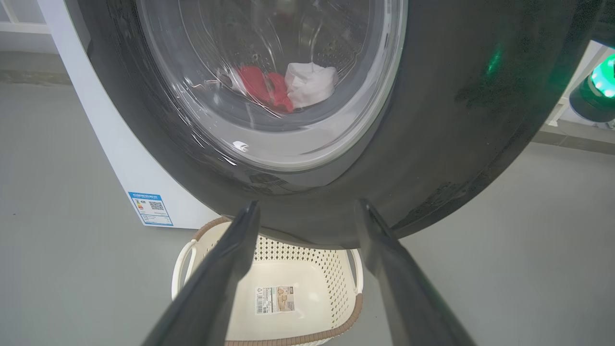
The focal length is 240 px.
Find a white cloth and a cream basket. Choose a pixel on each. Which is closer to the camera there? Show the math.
White cloth: at (310, 80), depth ≈ 41.1 cm
Cream basket: at (310, 269), depth ≈ 51.8 cm
Compare the depths: 41.1 < 51.8
Closer to the camera: white cloth
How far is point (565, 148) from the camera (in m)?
1.093
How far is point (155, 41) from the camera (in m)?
0.306
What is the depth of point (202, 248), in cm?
42.0
